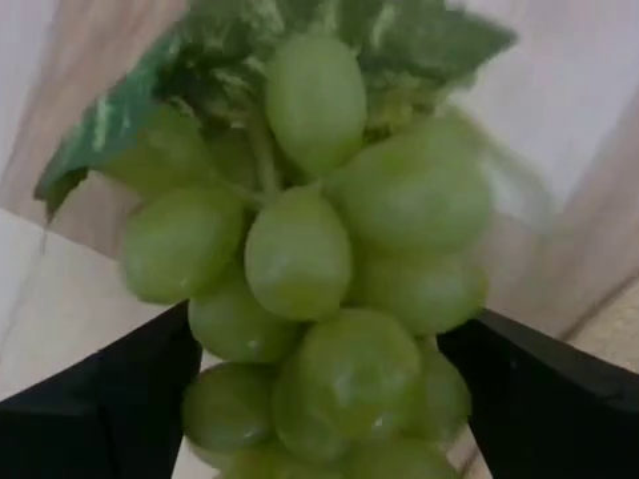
The left/right displacement of the leaf at pixel <123, 117> relative to the tool tip is 4.0 centimetres to the left.
The image puts the leaf at pixel <123, 117> at a depth of 8.1 centimetres.
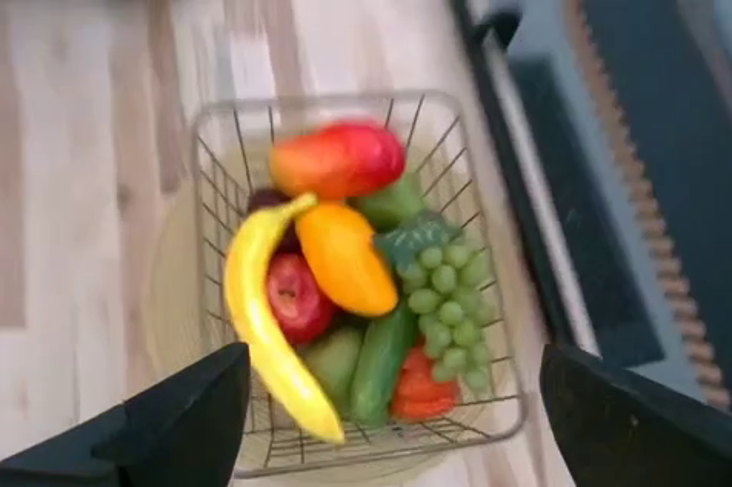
The left/right displacement of the orange fruit at pixel <345, 260> relative to the tool tip is 1.4 centimetres to the left.
The image puts the cucumber at pixel <383, 361> at a depth of 36.6 centimetres.
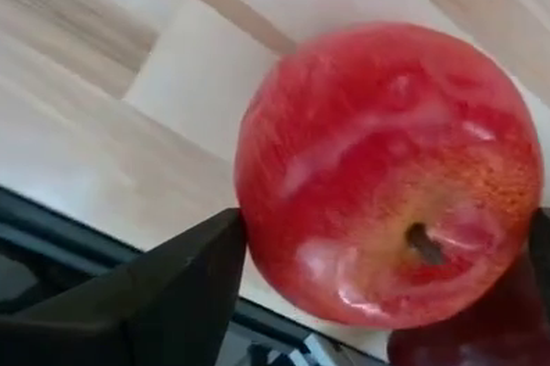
The image puts the red apple at pixel <390, 176> at a depth of 8.9 centimetres.
